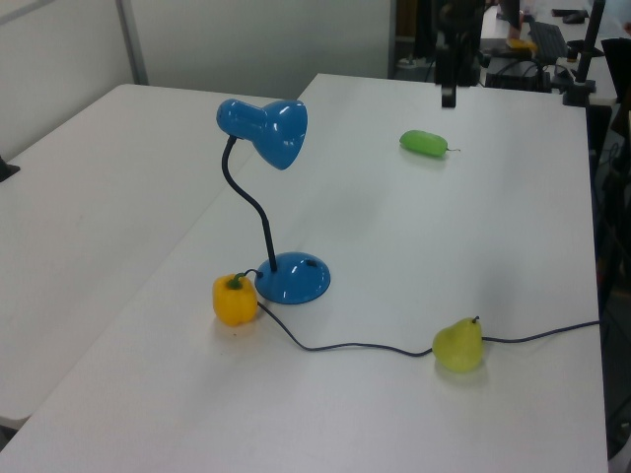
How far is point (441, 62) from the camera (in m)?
0.90
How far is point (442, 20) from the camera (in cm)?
89.4
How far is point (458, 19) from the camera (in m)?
0.88
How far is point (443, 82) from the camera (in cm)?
90.6
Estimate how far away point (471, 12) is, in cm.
88.1
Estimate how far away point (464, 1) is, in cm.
86.9
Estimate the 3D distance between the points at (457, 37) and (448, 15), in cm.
3.8
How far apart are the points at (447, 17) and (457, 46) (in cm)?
4.7
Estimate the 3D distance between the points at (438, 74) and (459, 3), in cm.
10.2
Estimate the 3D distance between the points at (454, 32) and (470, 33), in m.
0.10
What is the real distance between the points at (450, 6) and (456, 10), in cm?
1.6
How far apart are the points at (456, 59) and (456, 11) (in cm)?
7.4
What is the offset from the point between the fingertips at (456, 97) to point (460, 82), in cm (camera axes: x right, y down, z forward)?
1.3, -3.2, 2.8
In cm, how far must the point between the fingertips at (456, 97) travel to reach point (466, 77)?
4.7
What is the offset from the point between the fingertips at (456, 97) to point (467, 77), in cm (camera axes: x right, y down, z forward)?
2.2, -3.7, 1.9
